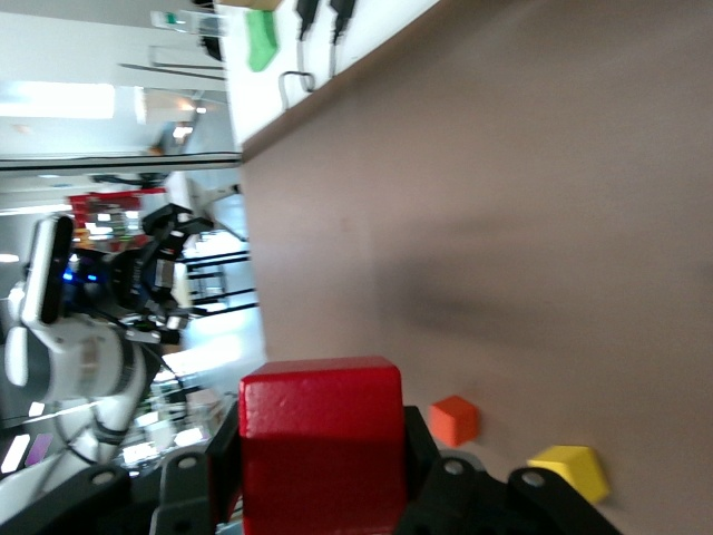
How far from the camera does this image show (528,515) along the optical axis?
97 millimetres

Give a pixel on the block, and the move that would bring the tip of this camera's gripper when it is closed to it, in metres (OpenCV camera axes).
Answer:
(322, 445), offset (-0.001, -0.006, -0.032)

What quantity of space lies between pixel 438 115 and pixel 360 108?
0.212 meters

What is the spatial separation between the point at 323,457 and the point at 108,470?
0.190 ft

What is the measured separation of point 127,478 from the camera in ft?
0.348

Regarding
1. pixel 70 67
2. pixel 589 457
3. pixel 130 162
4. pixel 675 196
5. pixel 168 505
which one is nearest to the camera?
pixel 168 505

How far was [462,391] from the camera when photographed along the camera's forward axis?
64.7 cm

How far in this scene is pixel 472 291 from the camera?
0.596 m

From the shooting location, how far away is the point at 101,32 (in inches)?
94.70

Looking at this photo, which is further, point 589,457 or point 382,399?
point 589,457

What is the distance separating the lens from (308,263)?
1073mm

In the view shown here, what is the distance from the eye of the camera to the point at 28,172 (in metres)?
1.168

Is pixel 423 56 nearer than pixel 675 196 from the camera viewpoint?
No

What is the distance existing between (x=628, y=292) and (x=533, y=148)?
18.2 centimetres

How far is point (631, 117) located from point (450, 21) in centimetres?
27.7

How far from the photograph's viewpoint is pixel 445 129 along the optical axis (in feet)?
1.939

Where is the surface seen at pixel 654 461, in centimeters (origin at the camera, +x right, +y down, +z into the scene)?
(28.8, 18.8, 41.6)

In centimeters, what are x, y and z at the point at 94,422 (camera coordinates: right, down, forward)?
(-27.8, 16.1, 44.8)
